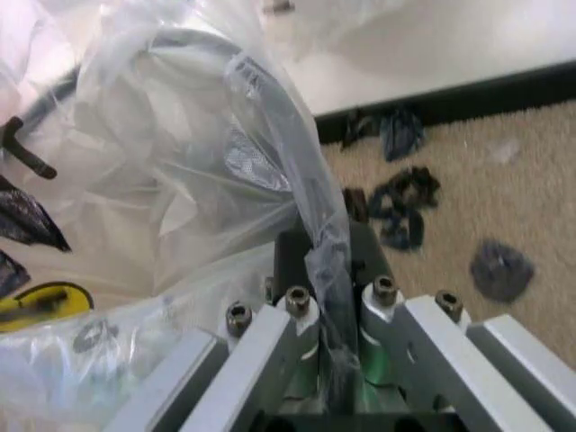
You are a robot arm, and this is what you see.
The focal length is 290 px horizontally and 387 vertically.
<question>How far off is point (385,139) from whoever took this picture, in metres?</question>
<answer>I'd estimate 0.482 m.</answer>
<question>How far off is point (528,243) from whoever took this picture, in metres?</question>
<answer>I'd estimate 0.352 m.</answer>
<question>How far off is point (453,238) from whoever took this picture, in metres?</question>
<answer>I'd estimate 0.387 m.</answer>
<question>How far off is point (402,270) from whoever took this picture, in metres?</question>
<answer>I'd estimate 0.392 m.</answer>
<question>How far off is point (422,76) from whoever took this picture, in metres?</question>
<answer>I'd estimate 0.434 m.</answer>
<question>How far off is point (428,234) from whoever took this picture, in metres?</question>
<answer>I'd estimate 0.401 m.</answer>
